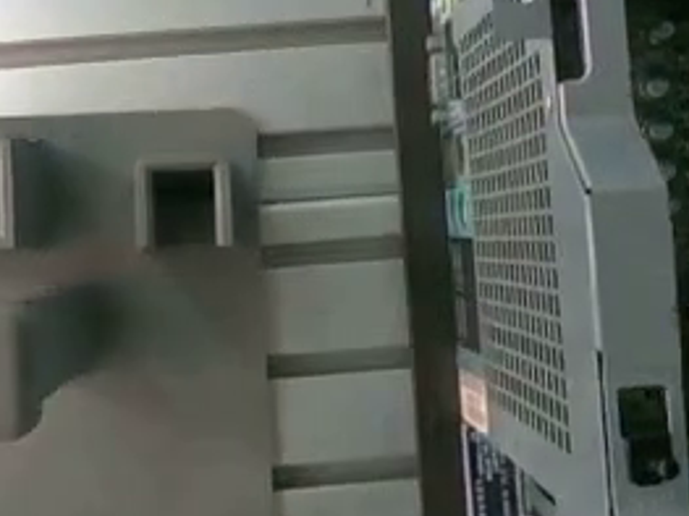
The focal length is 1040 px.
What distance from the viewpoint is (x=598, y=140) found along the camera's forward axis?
0.723 feet

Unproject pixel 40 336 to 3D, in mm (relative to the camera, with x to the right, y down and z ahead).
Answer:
(-70, 18, 236)

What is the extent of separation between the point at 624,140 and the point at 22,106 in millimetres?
228

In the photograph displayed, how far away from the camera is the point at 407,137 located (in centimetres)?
35.9

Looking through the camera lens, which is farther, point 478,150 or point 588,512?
point 478,150

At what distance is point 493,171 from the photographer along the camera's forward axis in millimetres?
291

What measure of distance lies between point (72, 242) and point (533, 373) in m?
0.174

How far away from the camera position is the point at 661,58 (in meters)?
0.364

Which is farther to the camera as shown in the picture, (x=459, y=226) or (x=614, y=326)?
(x=459, y=226)

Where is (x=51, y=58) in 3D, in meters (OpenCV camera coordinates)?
(-0.106, -0.072, 0.366)

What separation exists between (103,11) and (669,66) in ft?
0.658

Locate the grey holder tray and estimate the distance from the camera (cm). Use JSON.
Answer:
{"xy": [192, 391], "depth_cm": 36.7}

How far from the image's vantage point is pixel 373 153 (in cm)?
37.6

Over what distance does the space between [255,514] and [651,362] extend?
7.70 inches

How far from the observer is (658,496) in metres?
0.213

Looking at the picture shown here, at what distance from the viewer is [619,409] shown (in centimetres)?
21.2

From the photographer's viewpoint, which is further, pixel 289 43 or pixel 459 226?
pixel 289 43

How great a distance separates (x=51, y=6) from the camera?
364mm
